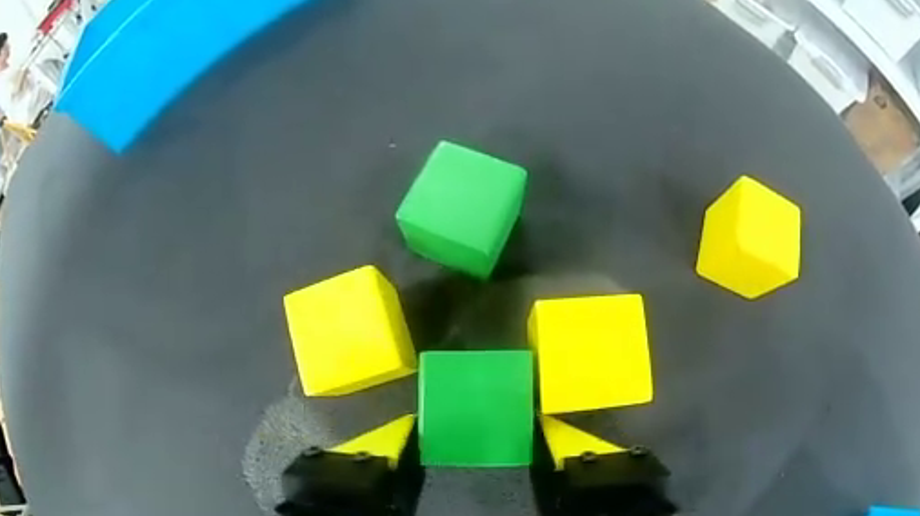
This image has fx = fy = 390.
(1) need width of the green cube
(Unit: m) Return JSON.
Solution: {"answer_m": 0.029}
